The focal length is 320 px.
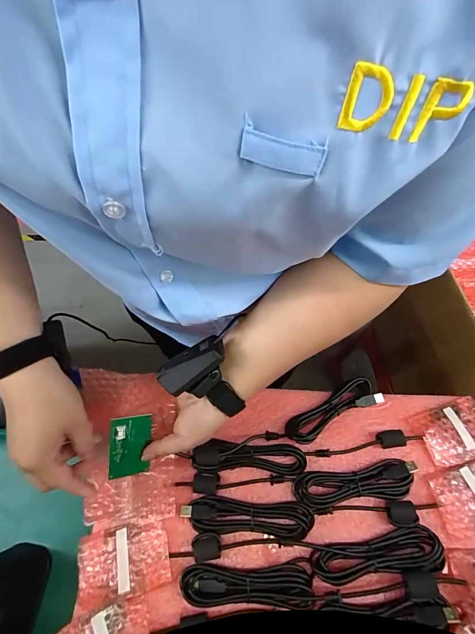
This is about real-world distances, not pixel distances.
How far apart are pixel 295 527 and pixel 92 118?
1.441 feet

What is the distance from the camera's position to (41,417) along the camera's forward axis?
0.943 feet

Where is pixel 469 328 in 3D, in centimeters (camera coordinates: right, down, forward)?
(37.0, 1.8, 51.2)

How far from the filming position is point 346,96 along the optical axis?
0.124 meters

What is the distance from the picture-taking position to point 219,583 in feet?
1.198

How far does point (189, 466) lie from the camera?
430 millimetres

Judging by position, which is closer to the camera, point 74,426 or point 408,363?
point 74,426

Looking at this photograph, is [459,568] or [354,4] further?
[459,568]

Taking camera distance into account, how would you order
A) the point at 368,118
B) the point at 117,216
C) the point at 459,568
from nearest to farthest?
the point at 368,118
the point at 117,216
the point at 459,568

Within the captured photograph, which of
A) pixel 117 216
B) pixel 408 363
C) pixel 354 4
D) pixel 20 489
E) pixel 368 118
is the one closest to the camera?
pixel 354 4

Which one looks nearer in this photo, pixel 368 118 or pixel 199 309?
pixel 368 118

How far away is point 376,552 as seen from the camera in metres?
0.376

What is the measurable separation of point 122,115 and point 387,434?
0.453 m

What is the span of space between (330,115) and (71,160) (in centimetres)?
12.0

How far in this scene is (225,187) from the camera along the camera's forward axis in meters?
0.150

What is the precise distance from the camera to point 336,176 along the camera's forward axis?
0.467 feet

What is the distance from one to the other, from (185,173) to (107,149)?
0.120ft

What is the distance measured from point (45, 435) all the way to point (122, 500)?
13.7 centimetres

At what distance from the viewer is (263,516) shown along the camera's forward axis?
38.5 centimetres

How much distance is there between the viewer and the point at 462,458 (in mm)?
411

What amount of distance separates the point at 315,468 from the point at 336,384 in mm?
775

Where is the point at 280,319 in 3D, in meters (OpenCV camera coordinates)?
(0.041, 0.002, 0.310)

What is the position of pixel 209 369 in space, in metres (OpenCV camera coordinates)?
(-0.028, 0.051, 0.315)
